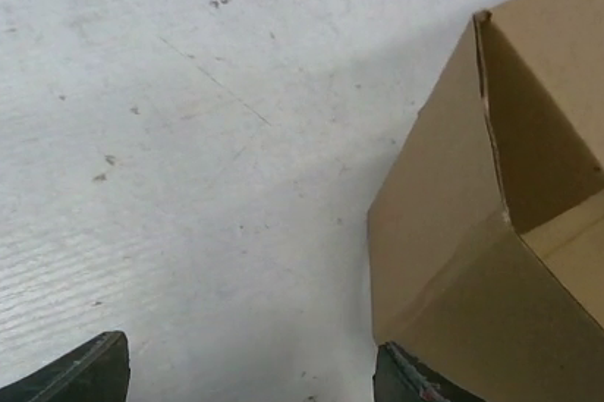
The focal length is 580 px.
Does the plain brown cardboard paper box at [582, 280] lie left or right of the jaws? The plain brown cardboard paper box at [582, 280]? right.
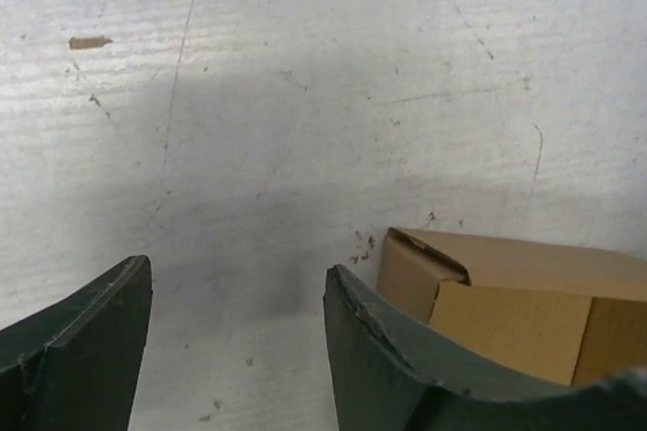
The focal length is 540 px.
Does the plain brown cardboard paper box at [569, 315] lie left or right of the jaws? The plain brown cardboard paper box at [569, 315]? right.
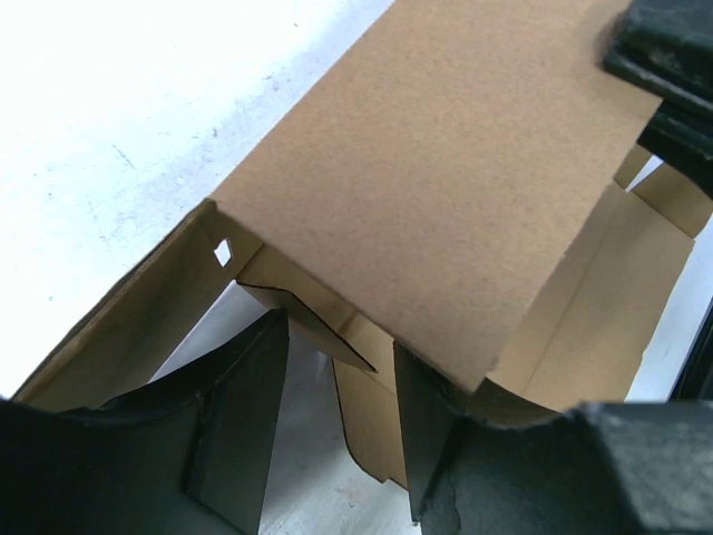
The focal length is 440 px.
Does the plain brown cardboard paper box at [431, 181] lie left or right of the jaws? The plain brown cardboard paper box at [431, 181]? right.
